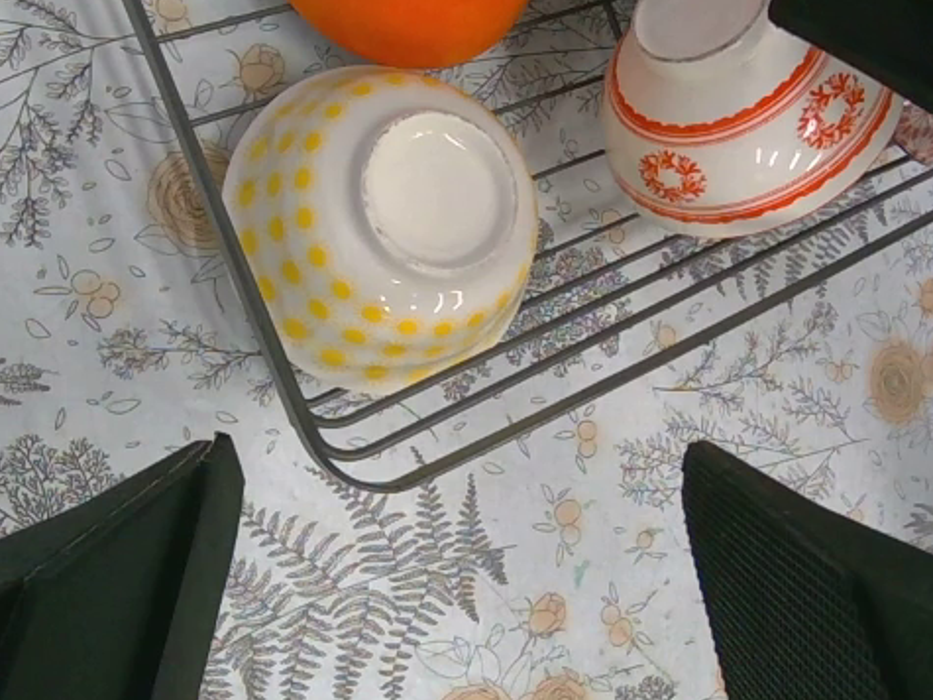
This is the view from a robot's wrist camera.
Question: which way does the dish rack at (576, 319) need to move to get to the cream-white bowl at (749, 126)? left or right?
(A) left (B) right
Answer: (B) right

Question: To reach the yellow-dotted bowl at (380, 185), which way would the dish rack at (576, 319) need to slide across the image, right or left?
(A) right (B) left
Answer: (B) left

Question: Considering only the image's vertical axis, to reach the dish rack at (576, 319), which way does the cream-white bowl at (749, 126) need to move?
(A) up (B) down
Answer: (B) down

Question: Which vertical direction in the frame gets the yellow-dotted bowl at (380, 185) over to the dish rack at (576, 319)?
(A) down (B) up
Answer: (A) down

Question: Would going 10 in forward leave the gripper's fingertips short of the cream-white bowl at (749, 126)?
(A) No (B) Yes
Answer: (A) No

